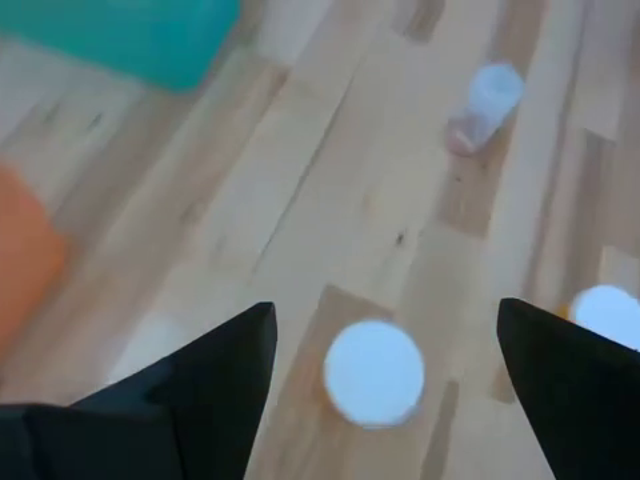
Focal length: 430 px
Q1. Point [520, 182] or point [115, 279]: which one is farther away from the camera?
A1. Looks like point [520, 182].

Q2. If I drew a straight line from point [439, 215] to point [608, 448], how long would it be? A rough figure will do.
A2. Around 0.24 meters.

Q3. Relative to point [608, 448], how far back does point [371, 450] sit? A rough figure will do.
A3. By about 0.17 meters.

Q4. Can you tell how much farther the camera is from point [439, 215] than from point [552, 420]? A rough figure will do.
A4. About 0.22 meters.

Q5. What is the direct line distance between point [578, 79] and point [371, 450]? A rough figure will do.
A5. 0.35 meters or so.

Q6. What distance is point [578, 79] from the camera at? A rough figure will do.
A6. About 0.37 meters from the camera.

Q7. Distance from point [552, 420] to point [115, 279]? A rough figure will do.
A7. They're about 0.24 meters apart.

